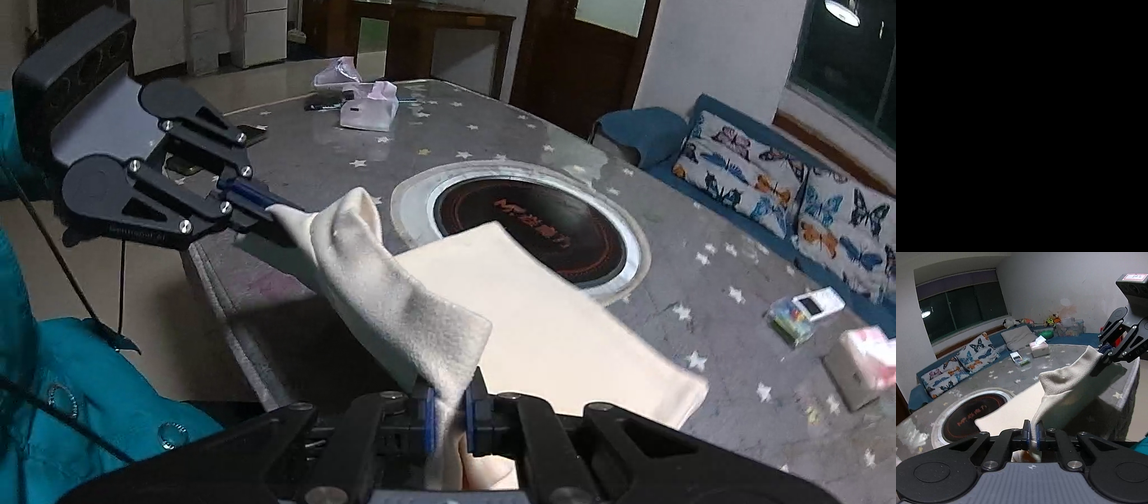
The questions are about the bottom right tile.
Of the table at x=997, y=378 and the cream fleece garment at x=1063, y=387, the camera is farther from the table.
The surface at x=1008, y=300 sits three hundred eighteen centimetres from the camera.
The z-distance from the camera to the surface at x=1087, y=370 is eighteen centimetres.
The surface at x=999, y=395 has a depth from the camera of forty-nine centimetres.
Seen from the camera, the surface at x=1004, y=441 lies at a depth of eight centimetres.
